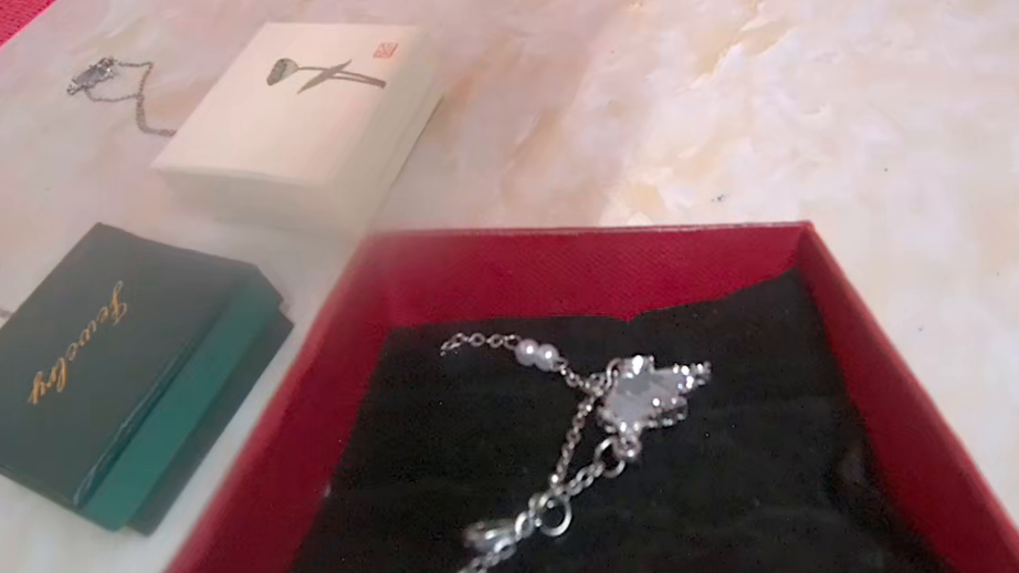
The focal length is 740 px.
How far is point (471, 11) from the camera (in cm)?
38.5
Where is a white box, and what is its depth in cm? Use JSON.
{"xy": [292, 145], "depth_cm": 28.9}
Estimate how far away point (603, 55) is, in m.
0.341
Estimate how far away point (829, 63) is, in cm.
30.8
